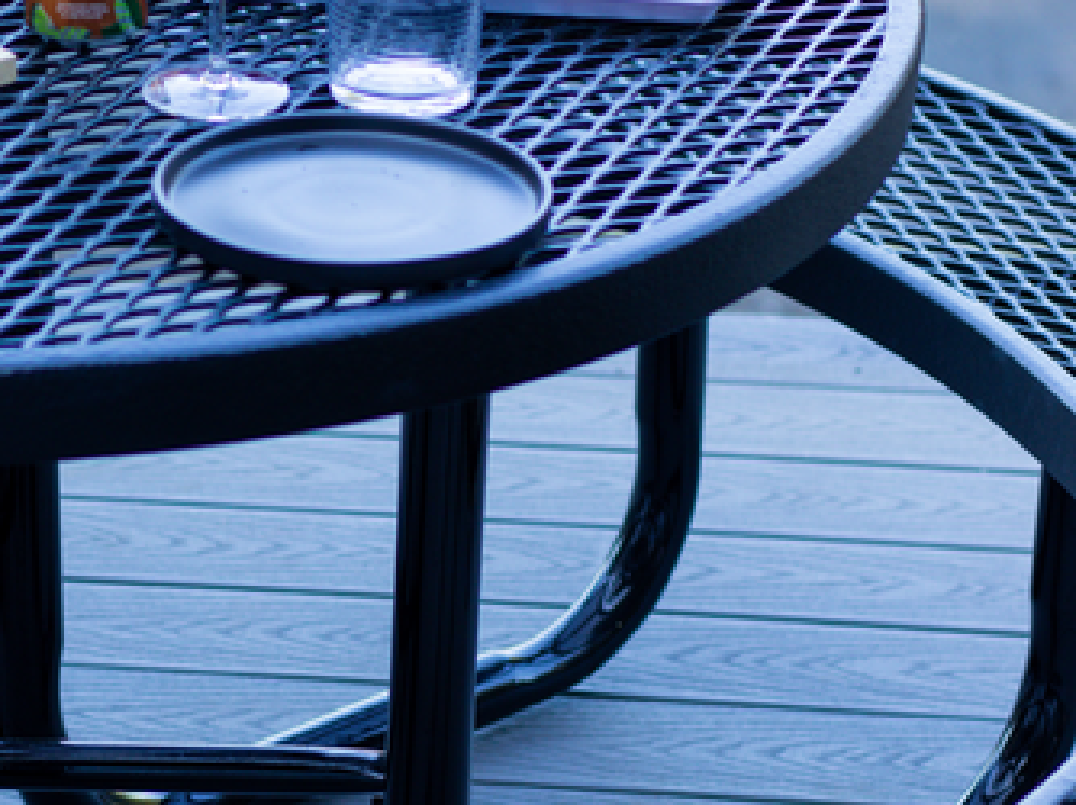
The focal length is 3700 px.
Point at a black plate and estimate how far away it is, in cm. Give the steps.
Position in the image: (352, 201)
Edge pixels: (156, 194), (549, 207)
Apparent span = √((549 − 156)² + (207 − 194)²) = 393 px
Physical span ≈ 18.6 cm
Distance = focal length × physical span ÷ apparent span = 3700 × 18.6 ÷ 393 = 175.1 cm
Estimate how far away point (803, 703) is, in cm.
268.8
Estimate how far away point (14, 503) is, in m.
2.340
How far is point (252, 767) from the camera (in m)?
2.198
